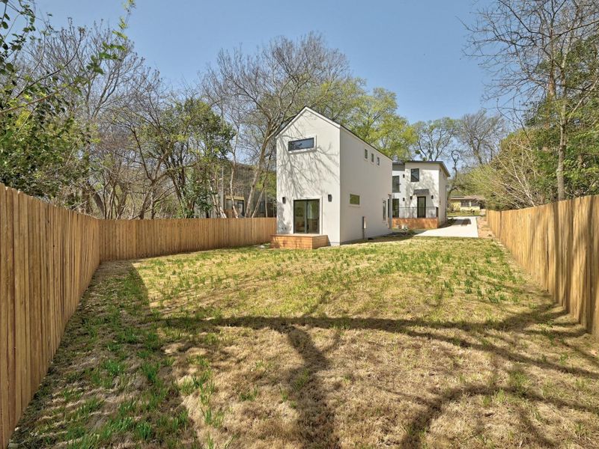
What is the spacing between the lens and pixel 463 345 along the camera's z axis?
331cm

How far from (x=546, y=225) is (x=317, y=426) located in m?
5.50

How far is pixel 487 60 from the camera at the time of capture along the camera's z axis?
18.0 feet

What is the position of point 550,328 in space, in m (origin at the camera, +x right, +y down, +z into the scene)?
(3.08, 1.28, 3.67)

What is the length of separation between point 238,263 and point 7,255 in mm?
6944

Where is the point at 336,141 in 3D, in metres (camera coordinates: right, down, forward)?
(1.67, -3.76, 13.64)

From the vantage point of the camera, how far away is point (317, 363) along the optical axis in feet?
10.0

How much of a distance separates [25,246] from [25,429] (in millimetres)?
1333

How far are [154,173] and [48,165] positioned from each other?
29.1 feet

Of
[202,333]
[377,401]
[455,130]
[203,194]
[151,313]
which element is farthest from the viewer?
[455,130]

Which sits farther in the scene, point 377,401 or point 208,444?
point 377,401

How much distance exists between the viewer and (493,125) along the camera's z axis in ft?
77.5

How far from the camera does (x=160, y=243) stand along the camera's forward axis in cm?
1200

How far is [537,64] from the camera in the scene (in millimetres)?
6184

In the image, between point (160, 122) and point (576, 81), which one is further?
point (160, 122)

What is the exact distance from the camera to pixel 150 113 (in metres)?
13.1

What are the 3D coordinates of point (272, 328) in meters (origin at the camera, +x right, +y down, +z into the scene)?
(-0.34, 1.35, 3.97)

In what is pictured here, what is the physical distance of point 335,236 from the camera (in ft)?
45.1

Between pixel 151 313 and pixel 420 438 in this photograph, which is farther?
pixel 151 313

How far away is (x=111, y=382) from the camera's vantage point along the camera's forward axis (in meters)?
2.82

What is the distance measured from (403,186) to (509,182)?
46.3 ft

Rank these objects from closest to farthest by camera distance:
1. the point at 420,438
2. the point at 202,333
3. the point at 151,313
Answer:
1. the point at 420,438
2. the point at 202,333
3. the point at 151,313

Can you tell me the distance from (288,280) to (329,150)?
8.74 m
